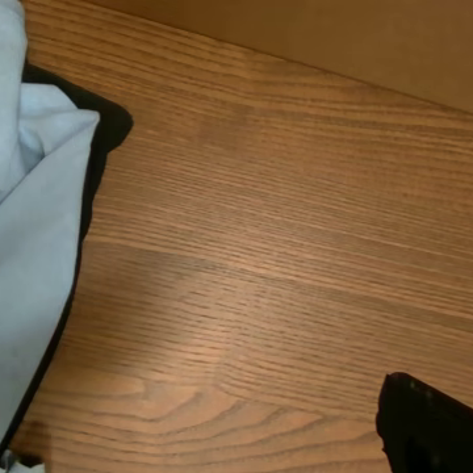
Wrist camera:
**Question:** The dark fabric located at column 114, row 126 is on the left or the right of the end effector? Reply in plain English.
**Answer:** To grasp the dark fabric located at column 114, row 126, the jaws have to slide left.

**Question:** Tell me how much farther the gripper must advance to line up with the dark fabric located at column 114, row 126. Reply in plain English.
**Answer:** In the gripper's forward direction, the gap from the tips to the dark fabric located at column 114, row 126 measures 9 in.

